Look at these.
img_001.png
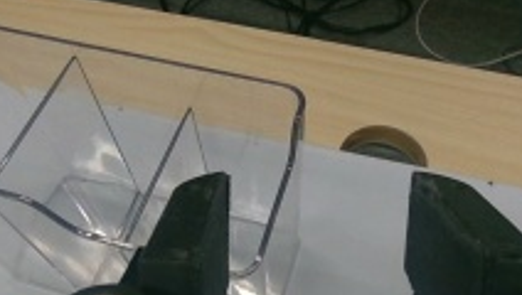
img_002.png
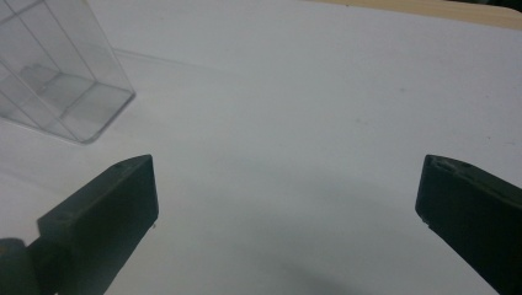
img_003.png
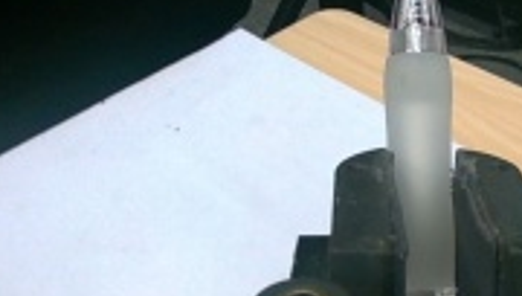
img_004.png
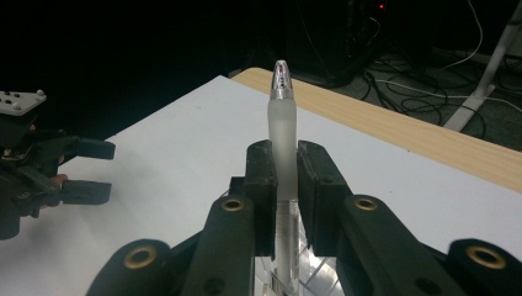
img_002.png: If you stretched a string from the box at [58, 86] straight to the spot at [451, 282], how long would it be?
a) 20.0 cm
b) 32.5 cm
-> b)
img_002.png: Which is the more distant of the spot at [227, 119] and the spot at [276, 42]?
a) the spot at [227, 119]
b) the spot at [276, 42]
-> b)
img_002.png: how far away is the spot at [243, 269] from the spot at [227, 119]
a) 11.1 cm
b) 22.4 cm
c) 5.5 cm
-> a)
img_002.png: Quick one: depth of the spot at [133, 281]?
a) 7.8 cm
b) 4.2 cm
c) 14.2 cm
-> c)
